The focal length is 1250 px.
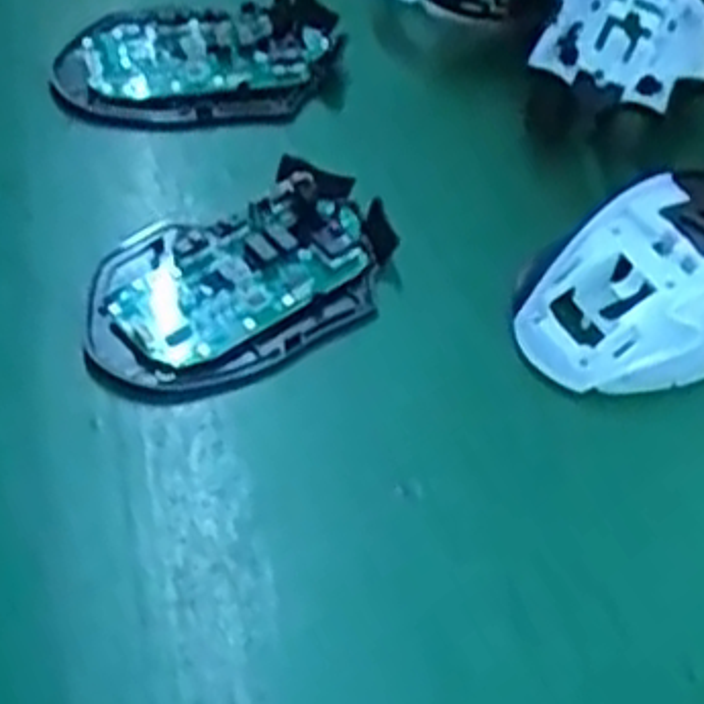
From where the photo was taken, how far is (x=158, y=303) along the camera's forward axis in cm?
41.8

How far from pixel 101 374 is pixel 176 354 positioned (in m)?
0.026

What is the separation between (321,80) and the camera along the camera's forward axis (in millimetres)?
508

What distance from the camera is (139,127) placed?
493 millimetres

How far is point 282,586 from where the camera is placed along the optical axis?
0.365 metres

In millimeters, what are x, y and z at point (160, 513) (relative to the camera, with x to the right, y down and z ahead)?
(-58, 49, 375)

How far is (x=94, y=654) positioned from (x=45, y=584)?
0.097ft

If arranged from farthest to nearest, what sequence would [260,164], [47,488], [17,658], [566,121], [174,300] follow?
1. [566,121]
2. [260,164]
3. [174,300]
4. [47,488]
5. [17,658]

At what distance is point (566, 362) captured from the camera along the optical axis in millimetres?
419

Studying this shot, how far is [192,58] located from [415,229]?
12.7 cm

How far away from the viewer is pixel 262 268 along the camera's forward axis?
432 millimetres

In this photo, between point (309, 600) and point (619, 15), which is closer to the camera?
point (309, 600)

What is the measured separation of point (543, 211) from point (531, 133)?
4.0 centimetres

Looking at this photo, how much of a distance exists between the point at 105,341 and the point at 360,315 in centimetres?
8.8

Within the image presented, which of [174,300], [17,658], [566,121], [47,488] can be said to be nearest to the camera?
[17,658]

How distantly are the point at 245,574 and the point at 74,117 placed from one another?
8.77 inches

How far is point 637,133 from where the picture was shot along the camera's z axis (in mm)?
517

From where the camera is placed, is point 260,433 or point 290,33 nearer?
point 260,433

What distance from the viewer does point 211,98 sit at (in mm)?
498

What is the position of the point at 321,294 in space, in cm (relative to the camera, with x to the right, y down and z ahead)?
(-1.1, -2.0, 43.2)

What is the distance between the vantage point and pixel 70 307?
42.6 centimetres

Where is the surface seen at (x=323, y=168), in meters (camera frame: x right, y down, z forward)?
(-0.011, -0.067, 0.460)
